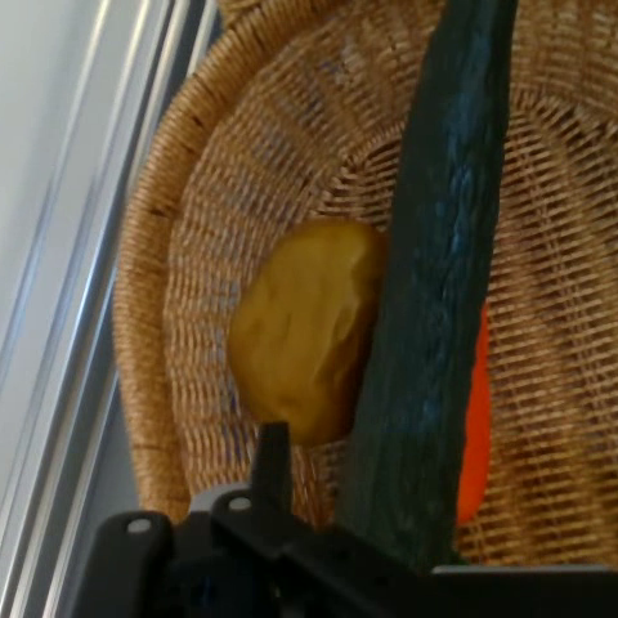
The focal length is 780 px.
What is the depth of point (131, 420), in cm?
30.0
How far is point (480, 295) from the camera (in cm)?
25.8
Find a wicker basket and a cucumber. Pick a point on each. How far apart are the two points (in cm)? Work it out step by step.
Wicker basket: at (281, 134), depth ≈ 34.6 cm
Cucumber: at (404, 457), depth ≈ 24.3 cm
Difference across the image ≈ 13.1 cm
Depth difference = 34.6 - 24.3 = 10.3 cm
Total distance = sqrt(difference across the image^2 + depth difference^2) = sqrt(13.1^2 + 10.3^2) = 16.7 cm
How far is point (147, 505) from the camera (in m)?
0.290
